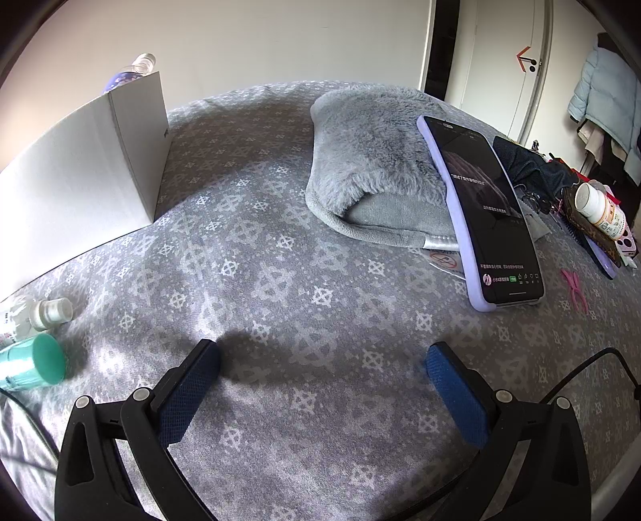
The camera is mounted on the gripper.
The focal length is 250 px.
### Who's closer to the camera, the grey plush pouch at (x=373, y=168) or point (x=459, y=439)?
point (x=459, y=439)

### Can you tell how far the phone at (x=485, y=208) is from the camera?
13.8 centimetres

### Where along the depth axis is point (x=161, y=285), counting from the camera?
12.9 centimetres

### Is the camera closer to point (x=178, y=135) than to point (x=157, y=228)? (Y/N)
N

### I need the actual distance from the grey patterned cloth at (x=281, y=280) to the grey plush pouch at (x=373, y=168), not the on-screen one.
9.1 centimetres

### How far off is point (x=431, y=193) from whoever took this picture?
14.5 centimetres

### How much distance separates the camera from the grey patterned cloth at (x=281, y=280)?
13.7 centimetres

